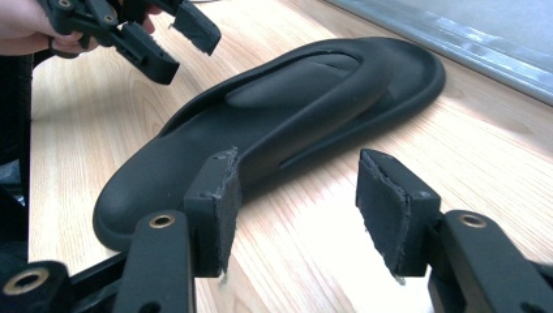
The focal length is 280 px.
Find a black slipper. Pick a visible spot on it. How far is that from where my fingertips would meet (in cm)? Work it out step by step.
Where the fingertips would meet: at (298, 172), depth ≈ 11.2 cm
Black slipper: at (296, 127), depth ≈ 17.0 cm
Forward = object depth - fingertip depth = 17.0 - 11.2 = 5.8 cm
Right of the fingertips ≈ 0.4 cm
Down from the fingertips ≈ -2.4 cm
Distance = sqrt(forward^2 + right^2 + down^2) = sqrt(5.8^2 + 0.4^2 + (-2.4)^2) = 6.3 cm
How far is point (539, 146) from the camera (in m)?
0.186
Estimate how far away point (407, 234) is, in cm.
7.2
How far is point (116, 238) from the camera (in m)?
0.181
